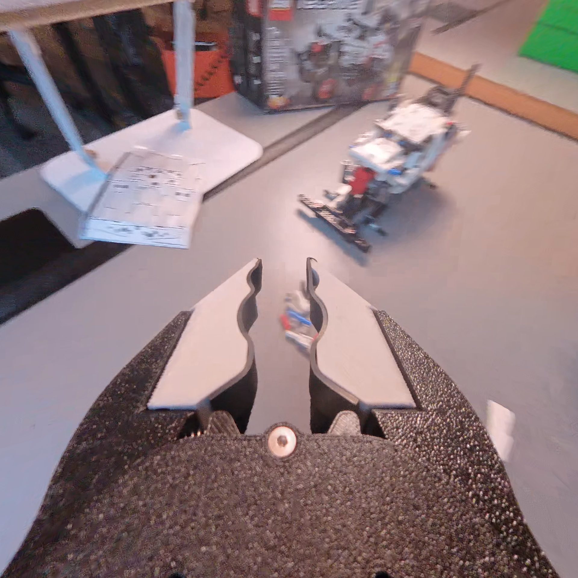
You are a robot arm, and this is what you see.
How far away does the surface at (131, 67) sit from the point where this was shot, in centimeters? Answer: 169.9 centimeters
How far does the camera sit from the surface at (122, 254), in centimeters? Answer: 24.0 centimeters
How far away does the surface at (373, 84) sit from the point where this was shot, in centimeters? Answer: 41.5 centimeters
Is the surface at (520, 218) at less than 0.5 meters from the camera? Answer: yes
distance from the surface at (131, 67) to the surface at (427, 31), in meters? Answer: 2.052 meters
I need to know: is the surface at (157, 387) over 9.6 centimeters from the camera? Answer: no
